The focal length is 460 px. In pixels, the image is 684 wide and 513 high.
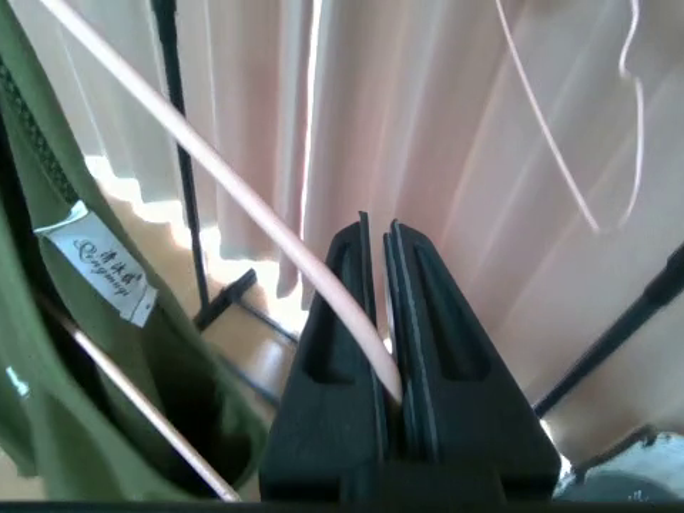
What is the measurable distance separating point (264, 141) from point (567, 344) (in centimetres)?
70.8

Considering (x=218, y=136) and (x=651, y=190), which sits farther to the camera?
(x=218, y=136)

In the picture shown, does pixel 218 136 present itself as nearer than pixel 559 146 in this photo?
No

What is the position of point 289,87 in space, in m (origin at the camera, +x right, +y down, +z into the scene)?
(-0.086, -0.278, 0.765)

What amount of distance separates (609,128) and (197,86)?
2.356ft

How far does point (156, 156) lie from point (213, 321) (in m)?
0.434

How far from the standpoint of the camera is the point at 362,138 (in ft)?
2.540

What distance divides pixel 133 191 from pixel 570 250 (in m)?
1.119

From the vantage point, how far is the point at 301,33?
69.0cm

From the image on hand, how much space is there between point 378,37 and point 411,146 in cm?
17.4

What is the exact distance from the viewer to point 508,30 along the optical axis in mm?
564

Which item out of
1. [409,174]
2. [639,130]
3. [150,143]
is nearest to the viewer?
[639,130]

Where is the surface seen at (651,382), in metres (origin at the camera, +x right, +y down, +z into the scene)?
(0.587, 0.239, 0.868)

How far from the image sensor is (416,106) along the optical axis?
691 millimetres

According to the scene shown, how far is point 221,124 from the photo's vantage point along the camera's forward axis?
0.894 metres

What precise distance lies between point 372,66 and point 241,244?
68.9cm

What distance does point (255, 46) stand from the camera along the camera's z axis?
0.727 meters

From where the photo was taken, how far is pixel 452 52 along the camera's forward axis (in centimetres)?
61.5

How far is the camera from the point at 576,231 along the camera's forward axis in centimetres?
72.2

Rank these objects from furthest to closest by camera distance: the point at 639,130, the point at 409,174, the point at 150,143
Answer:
the point at 150,143, the point at 409,174, the point at 639,130

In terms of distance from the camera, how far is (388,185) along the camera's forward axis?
823 mm

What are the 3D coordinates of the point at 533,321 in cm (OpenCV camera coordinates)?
(37.3, 12.7, 90.1)
